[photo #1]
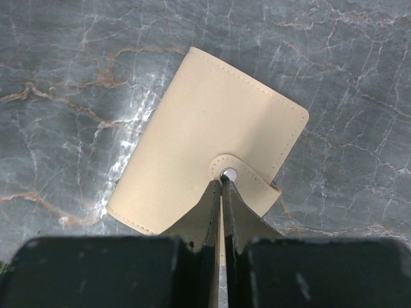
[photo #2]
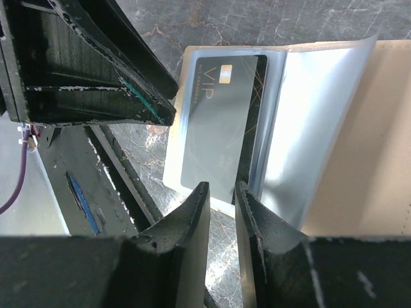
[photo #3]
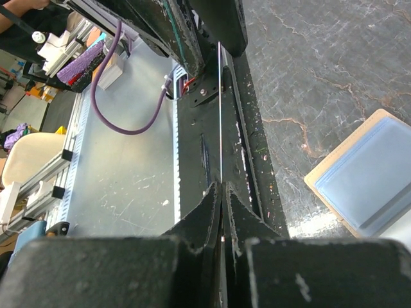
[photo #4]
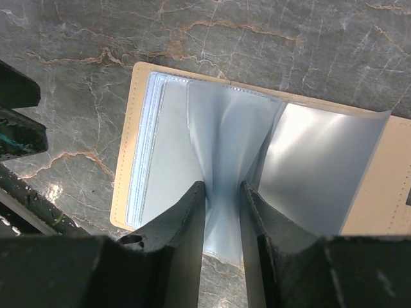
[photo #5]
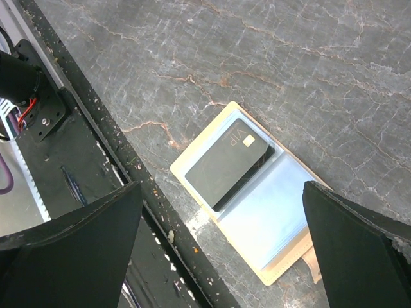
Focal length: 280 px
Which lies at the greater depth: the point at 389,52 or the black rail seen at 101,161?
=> The black rail seen at 101,161.
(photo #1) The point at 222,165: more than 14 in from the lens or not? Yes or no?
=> No.
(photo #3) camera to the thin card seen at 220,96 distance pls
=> 17.0 in.
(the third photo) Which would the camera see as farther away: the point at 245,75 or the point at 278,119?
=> The point at 245,75.
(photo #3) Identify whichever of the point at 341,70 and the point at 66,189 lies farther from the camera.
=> The point at 66,189.
